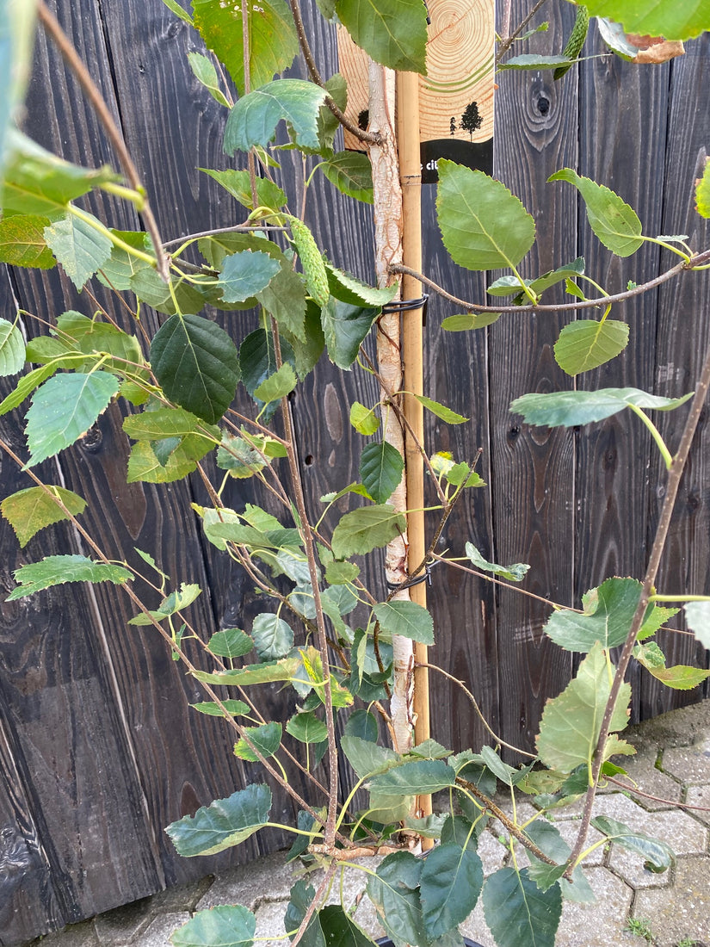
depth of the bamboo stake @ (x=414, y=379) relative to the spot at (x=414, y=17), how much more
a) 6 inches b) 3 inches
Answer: a)
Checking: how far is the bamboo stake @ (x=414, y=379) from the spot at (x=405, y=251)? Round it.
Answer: 4 inches
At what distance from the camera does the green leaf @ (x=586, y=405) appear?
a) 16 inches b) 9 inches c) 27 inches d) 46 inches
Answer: a)
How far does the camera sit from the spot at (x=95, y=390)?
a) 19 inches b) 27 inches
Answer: a)
